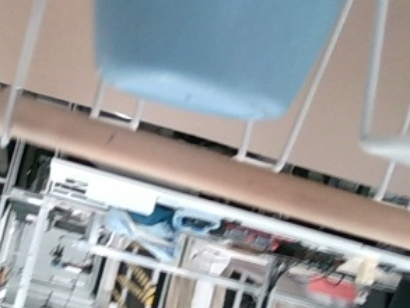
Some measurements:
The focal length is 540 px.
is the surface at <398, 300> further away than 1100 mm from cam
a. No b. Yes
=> b
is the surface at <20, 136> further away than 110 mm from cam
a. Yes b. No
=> a
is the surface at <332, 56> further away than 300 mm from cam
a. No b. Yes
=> b
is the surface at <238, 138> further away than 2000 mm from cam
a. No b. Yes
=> a
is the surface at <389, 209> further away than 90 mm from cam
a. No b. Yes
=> b
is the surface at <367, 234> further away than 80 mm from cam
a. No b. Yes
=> b
